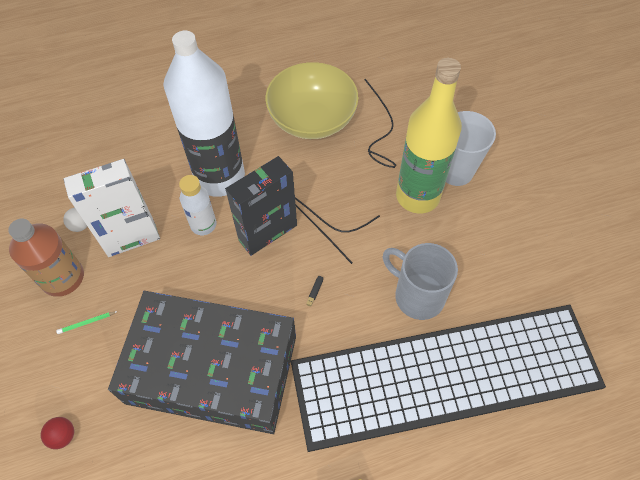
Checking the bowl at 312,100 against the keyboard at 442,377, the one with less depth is the keyboard.
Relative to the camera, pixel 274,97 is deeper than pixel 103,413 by 0.240 m.
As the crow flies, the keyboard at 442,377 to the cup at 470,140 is 0.405 m.
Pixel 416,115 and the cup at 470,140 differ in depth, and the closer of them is pixel 416,115.
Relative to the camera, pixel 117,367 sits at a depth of 0.834 m.
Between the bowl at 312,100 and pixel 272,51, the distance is 0.152 m.
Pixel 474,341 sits 0.917 m from the camera.
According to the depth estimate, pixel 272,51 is 1.222 m from the camera.
